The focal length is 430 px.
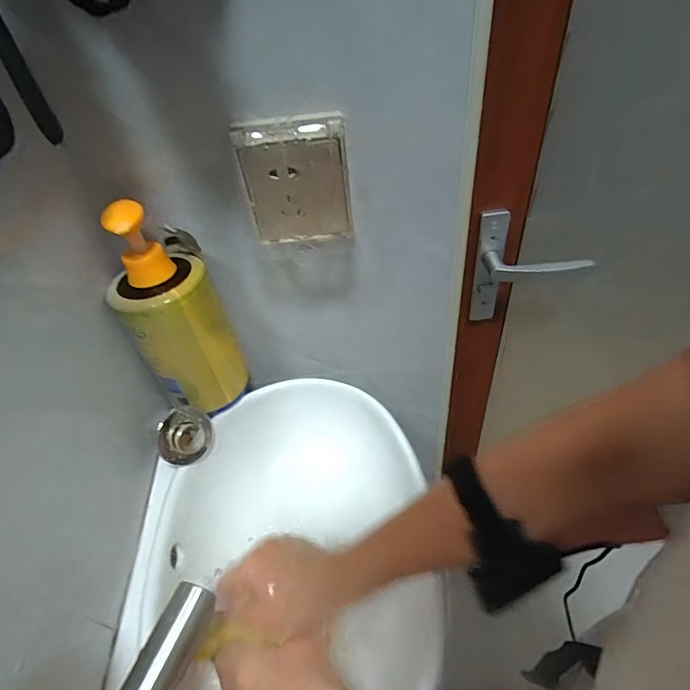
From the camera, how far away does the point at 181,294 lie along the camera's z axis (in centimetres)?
40.1

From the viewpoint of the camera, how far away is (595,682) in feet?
0.945

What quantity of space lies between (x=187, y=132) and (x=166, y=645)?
1.233 feet

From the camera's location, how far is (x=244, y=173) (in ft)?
1.267

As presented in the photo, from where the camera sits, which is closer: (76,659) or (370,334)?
(76,659)

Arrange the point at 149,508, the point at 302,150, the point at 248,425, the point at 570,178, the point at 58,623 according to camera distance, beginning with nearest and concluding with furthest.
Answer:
the point at 58,623
the point at 302,150
the point at 149,508
the point at 248,425
the point at 570,178

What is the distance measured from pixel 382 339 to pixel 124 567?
363 mm

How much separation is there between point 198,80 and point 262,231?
0.131m

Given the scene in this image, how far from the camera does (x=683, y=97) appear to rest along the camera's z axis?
50.3 cm

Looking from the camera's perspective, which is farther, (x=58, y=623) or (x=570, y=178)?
(x=570, y=178)

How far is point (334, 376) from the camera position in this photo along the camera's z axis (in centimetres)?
60.8

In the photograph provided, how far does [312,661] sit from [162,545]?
0.619ft

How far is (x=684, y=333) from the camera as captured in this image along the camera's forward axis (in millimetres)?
718

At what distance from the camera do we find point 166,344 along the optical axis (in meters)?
0.419

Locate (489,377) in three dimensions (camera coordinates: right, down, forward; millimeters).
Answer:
(253, 58, 753)

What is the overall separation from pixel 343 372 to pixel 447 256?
21.8 cm

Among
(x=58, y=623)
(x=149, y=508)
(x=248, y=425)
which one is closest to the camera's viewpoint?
(x=58, y=623)

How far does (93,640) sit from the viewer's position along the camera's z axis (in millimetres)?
337

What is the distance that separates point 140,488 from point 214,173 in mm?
308

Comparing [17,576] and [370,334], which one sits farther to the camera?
[370,334]

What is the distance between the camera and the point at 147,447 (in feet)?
1.496

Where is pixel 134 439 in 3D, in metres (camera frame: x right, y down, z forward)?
(-0.211, 0.094, 0.440)

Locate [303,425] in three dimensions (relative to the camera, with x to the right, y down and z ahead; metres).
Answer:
(-0.049, 0.096, 0.522)
